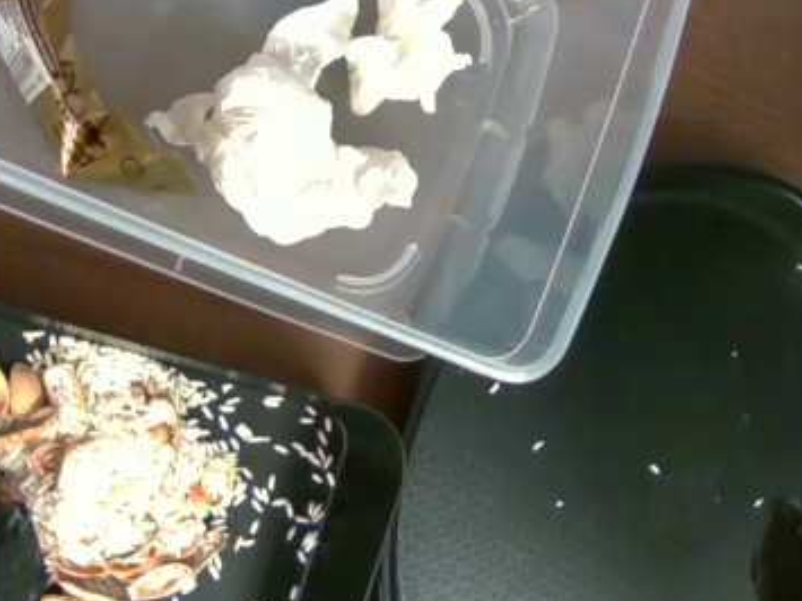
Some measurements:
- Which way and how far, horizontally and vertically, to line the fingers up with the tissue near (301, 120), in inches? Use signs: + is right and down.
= -1.4, -0.3
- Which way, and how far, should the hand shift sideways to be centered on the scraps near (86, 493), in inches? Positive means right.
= -4.5
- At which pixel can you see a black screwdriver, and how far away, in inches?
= no black screwdriver in view
